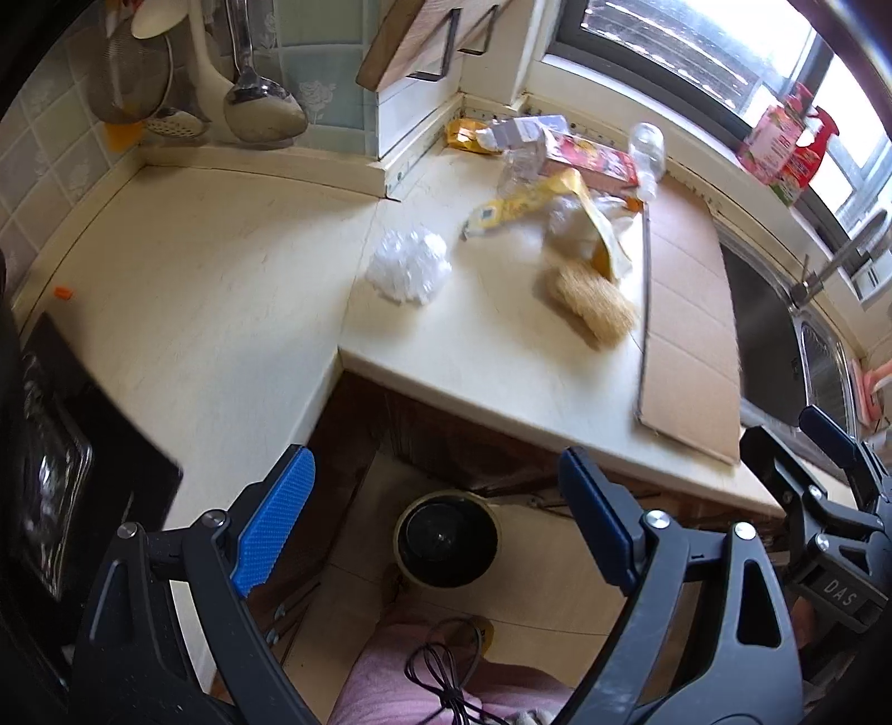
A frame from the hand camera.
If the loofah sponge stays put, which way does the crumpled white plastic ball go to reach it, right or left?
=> right
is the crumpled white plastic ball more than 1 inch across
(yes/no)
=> Yes
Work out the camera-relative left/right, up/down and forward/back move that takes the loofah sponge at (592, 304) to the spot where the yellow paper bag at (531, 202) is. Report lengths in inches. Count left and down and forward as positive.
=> (2.1, -4.7, 1.1)
